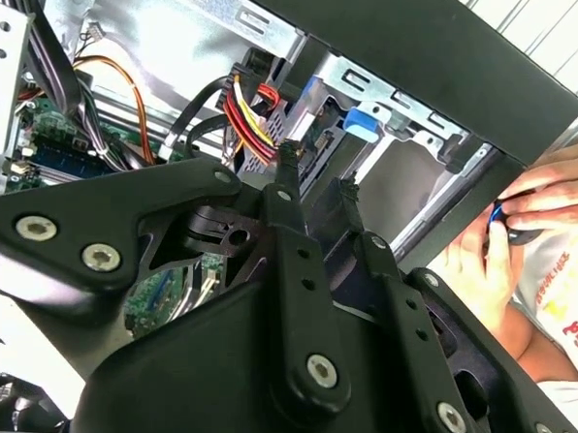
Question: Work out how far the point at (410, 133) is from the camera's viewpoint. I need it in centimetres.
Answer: 18.8 centimetres

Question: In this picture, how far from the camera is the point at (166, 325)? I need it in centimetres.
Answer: 6.7 centimetres

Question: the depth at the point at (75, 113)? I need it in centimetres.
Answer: 22.1 centimetres

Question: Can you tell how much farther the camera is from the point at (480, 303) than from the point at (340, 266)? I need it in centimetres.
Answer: 35.8 centimetres

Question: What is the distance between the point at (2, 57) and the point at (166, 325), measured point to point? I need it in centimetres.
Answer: 13.0 centimetres

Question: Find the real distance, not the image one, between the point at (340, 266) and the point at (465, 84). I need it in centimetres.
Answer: 9.6 centimetres

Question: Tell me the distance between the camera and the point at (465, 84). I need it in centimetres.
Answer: 15.9 centimetres

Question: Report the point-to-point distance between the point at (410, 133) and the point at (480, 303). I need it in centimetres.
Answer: 37.7 centimetres

